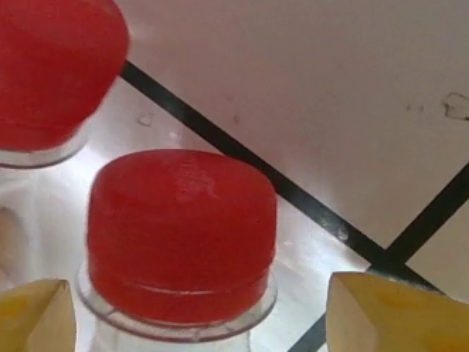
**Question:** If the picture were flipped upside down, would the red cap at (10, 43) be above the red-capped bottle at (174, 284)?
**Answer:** No

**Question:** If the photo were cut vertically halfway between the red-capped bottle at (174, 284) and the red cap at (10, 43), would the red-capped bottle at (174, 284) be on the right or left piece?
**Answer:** Right

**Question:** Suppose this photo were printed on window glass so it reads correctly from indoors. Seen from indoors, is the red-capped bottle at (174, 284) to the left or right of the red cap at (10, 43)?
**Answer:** Right

